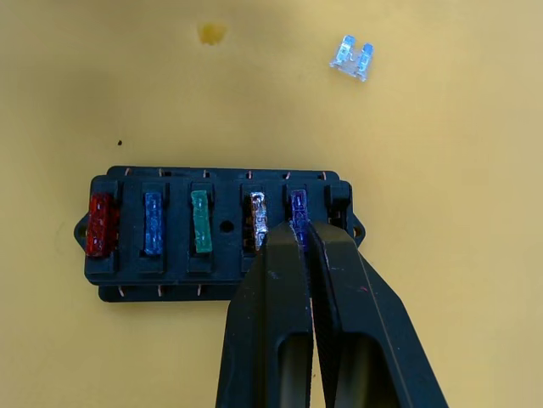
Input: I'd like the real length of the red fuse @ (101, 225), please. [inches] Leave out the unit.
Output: 0.8
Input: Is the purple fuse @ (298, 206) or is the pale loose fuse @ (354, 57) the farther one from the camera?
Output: pale loose fuse
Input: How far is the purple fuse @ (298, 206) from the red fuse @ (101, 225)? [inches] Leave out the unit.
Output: 2.5
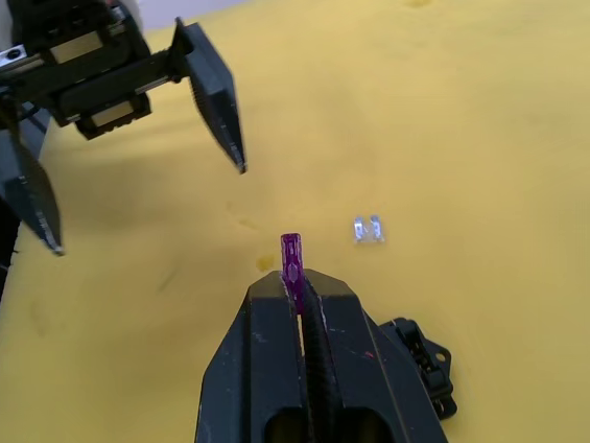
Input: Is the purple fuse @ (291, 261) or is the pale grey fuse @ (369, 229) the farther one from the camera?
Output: pale grey fuse
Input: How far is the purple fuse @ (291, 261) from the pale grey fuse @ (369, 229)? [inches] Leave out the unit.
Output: 6.6
